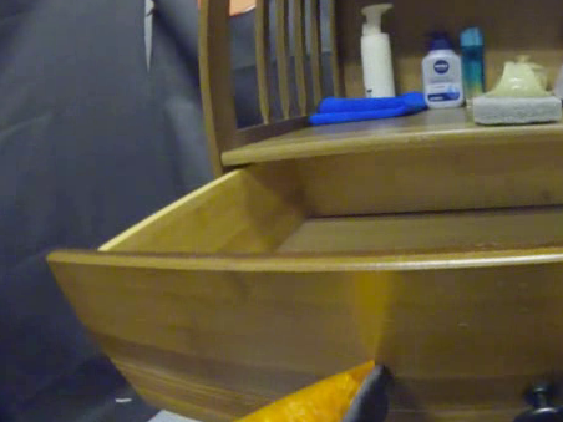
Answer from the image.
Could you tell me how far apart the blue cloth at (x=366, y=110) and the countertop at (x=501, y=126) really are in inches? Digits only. 10.3
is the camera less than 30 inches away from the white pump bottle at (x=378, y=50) Yes.
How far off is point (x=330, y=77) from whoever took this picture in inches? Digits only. 25.2
